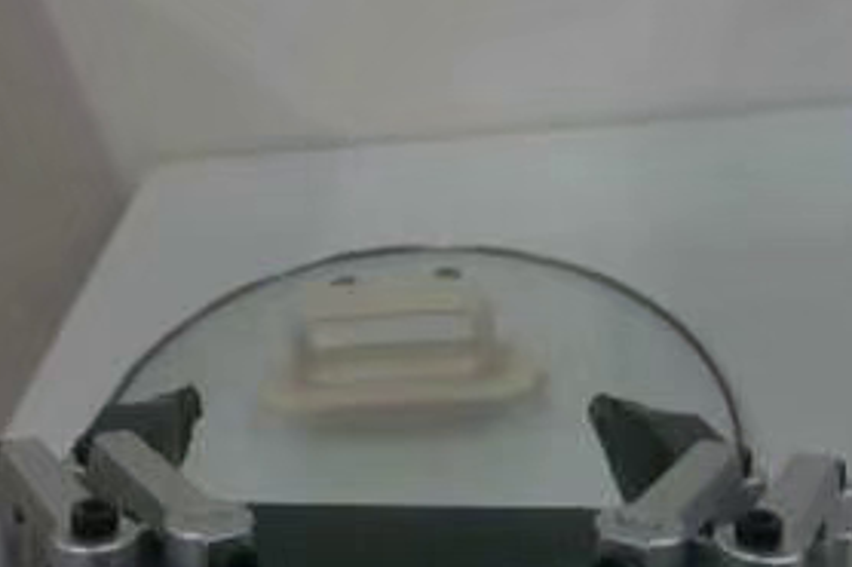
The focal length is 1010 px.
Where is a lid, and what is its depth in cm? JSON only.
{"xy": [399, 372], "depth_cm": 41.2}
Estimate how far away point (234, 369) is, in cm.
48.6
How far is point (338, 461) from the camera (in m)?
0.424
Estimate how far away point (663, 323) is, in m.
0.475
